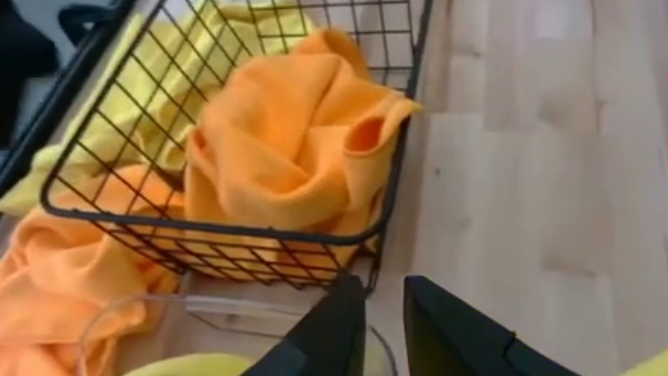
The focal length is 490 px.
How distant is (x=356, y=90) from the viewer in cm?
39.4

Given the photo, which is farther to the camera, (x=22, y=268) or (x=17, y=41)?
(x=22, y=268)

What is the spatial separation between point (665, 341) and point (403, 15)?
14.77 inches

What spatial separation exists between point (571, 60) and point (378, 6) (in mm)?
206

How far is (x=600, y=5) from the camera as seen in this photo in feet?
1.51

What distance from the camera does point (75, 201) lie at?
41.9 cm

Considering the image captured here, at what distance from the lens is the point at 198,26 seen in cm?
54.2

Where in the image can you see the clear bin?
[213, 311]

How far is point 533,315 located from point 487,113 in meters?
0.18

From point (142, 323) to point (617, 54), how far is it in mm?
440

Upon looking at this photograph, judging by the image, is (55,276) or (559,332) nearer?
(559,332)

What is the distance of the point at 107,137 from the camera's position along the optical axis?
45.5cm

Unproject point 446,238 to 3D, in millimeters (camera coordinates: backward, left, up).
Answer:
(-358, -82, -37)

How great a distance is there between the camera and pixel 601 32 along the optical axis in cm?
44.1

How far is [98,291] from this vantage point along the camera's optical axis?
334 millimetres

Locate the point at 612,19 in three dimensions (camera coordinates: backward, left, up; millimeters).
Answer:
(-448, -253, 153)

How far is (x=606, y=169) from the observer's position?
0.36 metres

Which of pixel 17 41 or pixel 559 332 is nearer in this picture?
pixel 17 41
